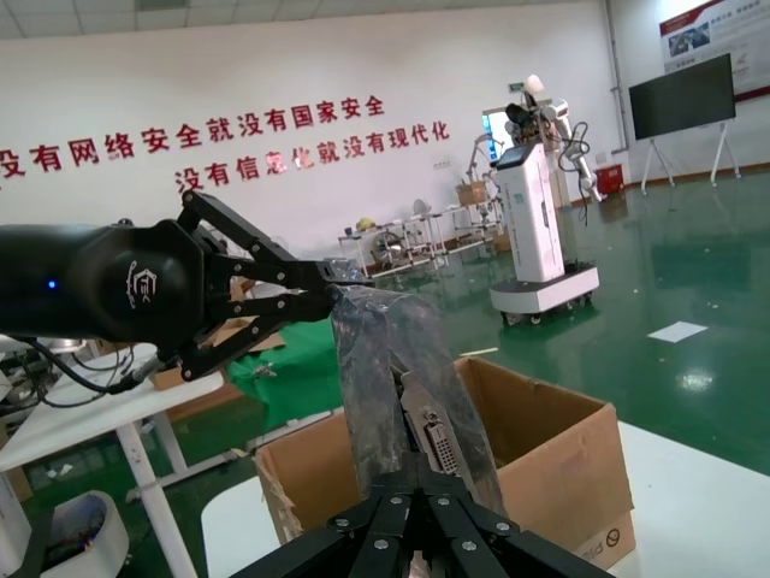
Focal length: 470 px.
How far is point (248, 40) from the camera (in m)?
5.39
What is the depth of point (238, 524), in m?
0.70
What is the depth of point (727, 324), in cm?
246.1
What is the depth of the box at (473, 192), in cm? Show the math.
Actual size ≈ 34.8 cm
Opposite edges: (458, 196), (487, 190)
Size in the image = √((487 − 458)² + (196 − 190)²) = 30 px
Depth = focal length × actual size / size in the image = 470 × 34.8 / 30 = 545.2 cm
